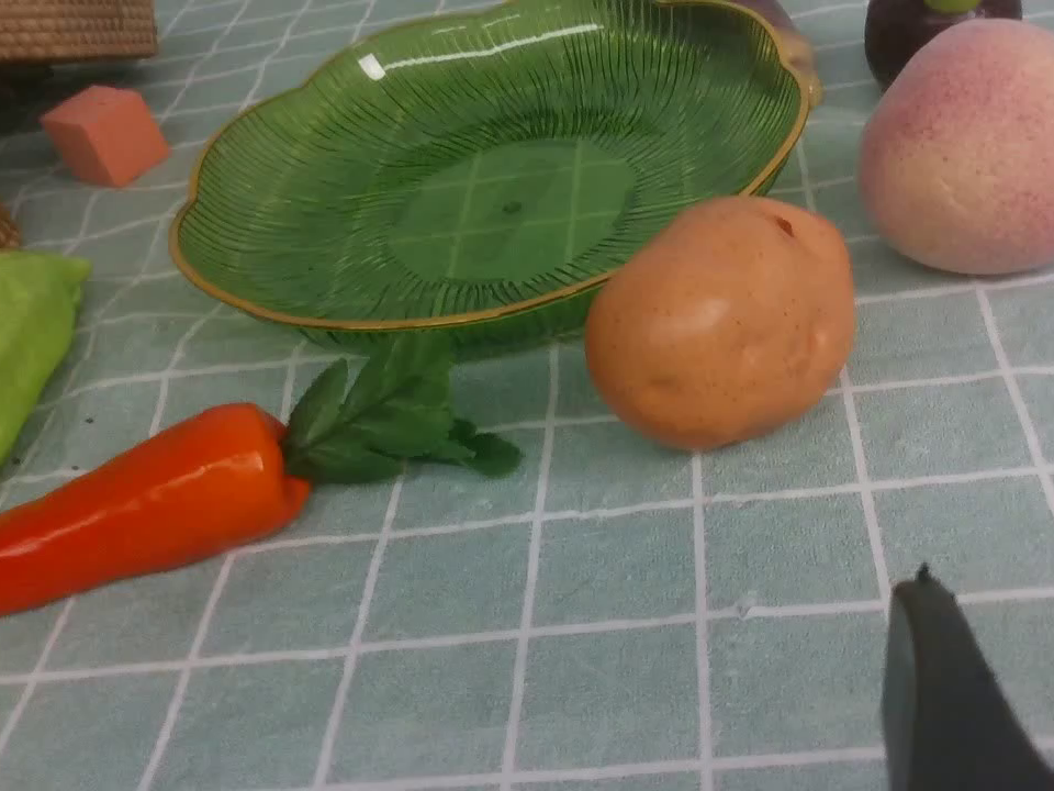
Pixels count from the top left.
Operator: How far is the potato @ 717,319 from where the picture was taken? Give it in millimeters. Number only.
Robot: 261
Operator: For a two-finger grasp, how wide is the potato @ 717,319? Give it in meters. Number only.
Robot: 0.086
